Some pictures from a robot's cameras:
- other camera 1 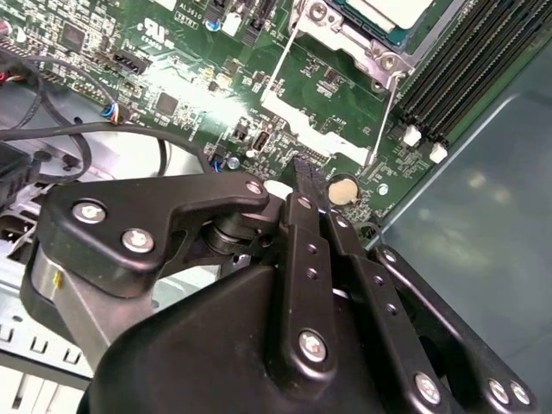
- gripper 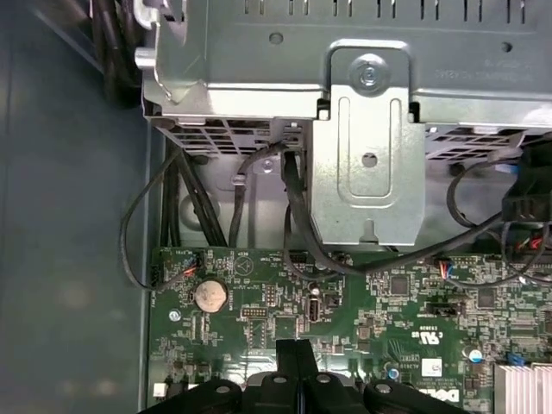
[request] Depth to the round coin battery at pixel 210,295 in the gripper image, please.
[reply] Approximately 0.216 metres
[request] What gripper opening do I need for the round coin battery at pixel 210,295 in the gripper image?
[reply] Approximately 0.021 metres
